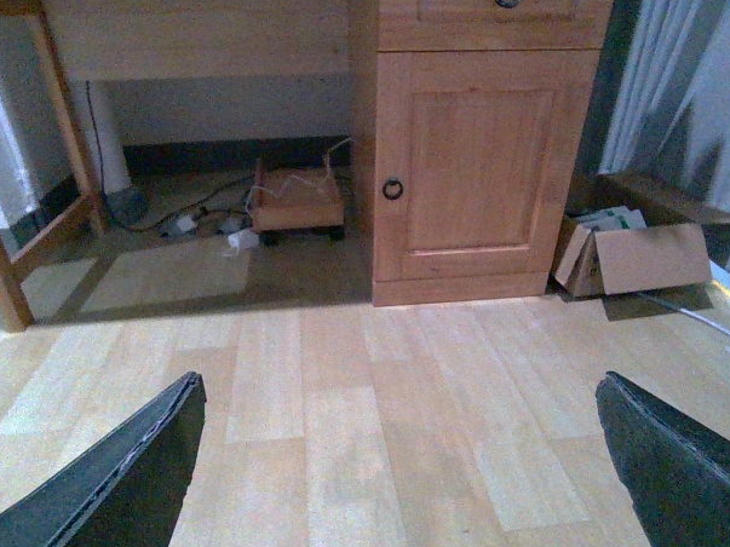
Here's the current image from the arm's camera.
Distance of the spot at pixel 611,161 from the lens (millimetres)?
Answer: 1336 millimetres
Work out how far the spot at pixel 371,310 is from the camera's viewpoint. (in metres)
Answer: 1.08 metres
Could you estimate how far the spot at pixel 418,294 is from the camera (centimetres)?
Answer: 107 centimetres
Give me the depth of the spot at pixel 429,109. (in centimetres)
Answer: 88 centimetres
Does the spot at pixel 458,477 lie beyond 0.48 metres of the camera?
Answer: yep
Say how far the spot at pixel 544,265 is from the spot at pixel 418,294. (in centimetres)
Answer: 29 centimetres
